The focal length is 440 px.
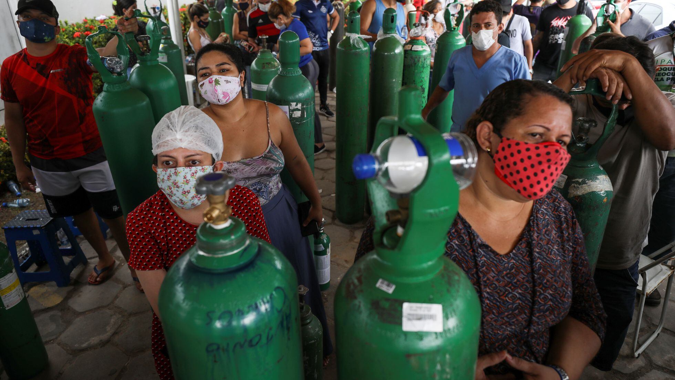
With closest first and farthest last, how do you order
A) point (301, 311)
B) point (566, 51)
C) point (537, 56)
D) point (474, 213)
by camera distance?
point (474, 213) → point (301, 311) → point (566, 51) → point (537, 56)

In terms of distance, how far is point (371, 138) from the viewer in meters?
4.07

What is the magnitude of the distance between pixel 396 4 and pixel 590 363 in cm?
412

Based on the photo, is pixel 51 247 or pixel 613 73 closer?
pixel 613 73

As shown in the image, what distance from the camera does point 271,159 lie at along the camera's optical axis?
83.7 inches

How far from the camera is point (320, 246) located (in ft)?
8.70

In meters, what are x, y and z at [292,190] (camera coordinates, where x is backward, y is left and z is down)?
(-2.87, 0.30, 0.00)

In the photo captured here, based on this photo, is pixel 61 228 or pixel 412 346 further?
pixel 61 228

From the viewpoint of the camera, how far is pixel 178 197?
57.0 inches

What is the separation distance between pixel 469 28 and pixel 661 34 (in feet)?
4.54

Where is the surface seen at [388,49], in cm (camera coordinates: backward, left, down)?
(-349, -41, -112)

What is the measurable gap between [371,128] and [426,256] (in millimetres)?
3201

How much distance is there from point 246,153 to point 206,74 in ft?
1.48

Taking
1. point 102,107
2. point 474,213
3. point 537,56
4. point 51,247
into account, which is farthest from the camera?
point 537,56

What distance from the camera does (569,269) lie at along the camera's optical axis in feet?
4.41

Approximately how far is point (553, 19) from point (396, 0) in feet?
6.84

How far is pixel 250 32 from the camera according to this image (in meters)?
5.82

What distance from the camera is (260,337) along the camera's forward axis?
33.2 inches

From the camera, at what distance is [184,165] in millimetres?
1473

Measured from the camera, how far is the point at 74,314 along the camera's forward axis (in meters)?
3.00

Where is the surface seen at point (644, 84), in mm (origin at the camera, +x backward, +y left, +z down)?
(-1663, -1170, -401)

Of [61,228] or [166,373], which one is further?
[61,228]

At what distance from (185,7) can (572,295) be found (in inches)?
427
